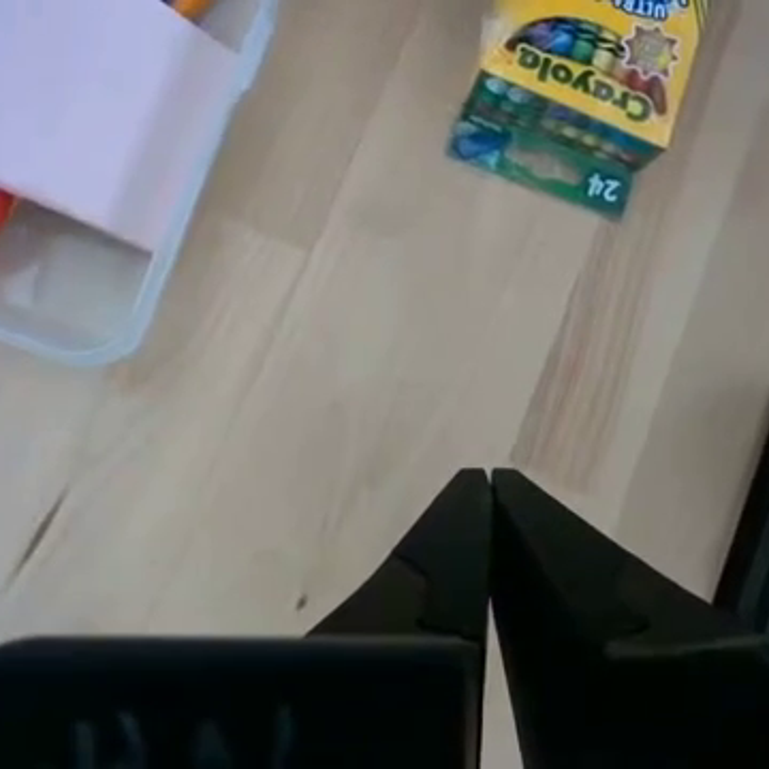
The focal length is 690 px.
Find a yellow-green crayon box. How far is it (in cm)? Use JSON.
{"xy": [588, 63], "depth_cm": 23.9}
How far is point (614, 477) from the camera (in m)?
0.266
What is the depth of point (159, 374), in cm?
23.8
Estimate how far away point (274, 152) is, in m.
0.253
